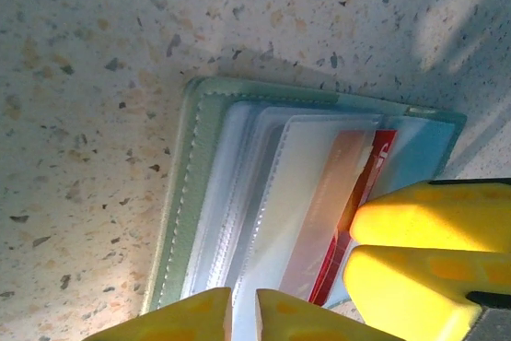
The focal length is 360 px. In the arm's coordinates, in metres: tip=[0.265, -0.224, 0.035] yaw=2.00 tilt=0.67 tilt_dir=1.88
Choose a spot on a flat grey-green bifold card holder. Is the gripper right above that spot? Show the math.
Flat grey-green bifold card holder: pixel (185, 171)
Spot straight below the gripper: (211, 272)
Error right in the picture: about -0.002 m
Error up in the picture: about 0.032 m
Picture right, in the arm's axes = (cos(yaw), sin(yaw)) = (cos(2.00), sin(2.00)) = (-0.416, 0.909)
Picture up, in the arm's axes = (-sin(yaw), cos(yaw)) = (-0.909, -0.416)
Move = error right * picture right + error up * picture up = -0.002 * (-0.416, 0.909) + 0.032 * (-0.909, -0.416) = (-0.028, -0.015) m
New position = tip + move = (0.265, -0.224) + (-0.028, -0.015) = (0.237, -0.239) m
Length of the move = sqrt((-0.028)^2 + (-0.015)^2) = 0.032 m
Lined up (within 0.02 m)? 0.032 >= 0.02, so no
